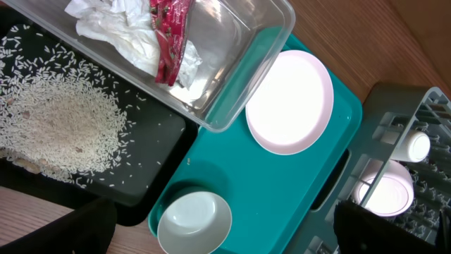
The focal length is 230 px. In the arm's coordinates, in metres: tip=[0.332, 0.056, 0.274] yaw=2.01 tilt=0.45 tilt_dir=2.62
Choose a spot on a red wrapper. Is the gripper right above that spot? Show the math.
Red wrapper: at (170, 10)
Where the gripper would land: (159, 114)
Offset right in the image ≈ 0.015 m
Offset up in the image ≈ 0.136 m
Image right, in the arm's axes = (cos(yaw), sin(yaw)) = (cos(2.01), sin(2.01)) = (-0.425, 0.905)
Image up, in the arm's axes = (-sin(yaw), cos(yaw)) = (-0.905, -0.425)
Move = offset right × image right + offset up × image up = 0.015 × (-0.425, 0.905) + 0.136 × (-0.905, -0.425) = (-0.129, -0.044) m
Target = tip + move = (0.332, 0.056) + (-0.129, -0.044) = (0.203, 0.012) m
Distance to move = √((-0.129)² + (-0.044)²) = 0.136 m
Lined up (within 0.02 m)? 0.136 ≥ 0.02, so no
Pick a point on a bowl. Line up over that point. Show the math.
Bowl: at (194, 225)
Where the gripper would land: (159, 114)
Offset right in the image ≈ 0.051 m
Offset up in the image ≈ -0.204 m
Image right, in the arm's axes = (cos(yaw), sin(yaw)) = (cos(2.01), sin(2.01)) = (-0.425, 0.905)
Image up, in the arm's axes = (-sin(yaw), cos(yaw)) = (-0.905, -0.425)
Move = offset right × image right + offset up × image up = 0.051 × (-0.425, 0.905) + (-0.204) × (-0.905, -0.425) = (0.163, 0.133) m
Target = tip + move = (0.332, 0.056) + (0.163, 0.133) = (0.495, 0.189) m
Distance to move = √(0.163² + 0.133²) = 0.210 m
Lined up to begin with (within 0.02 m)? 0.210 ≥ 0.02, so no
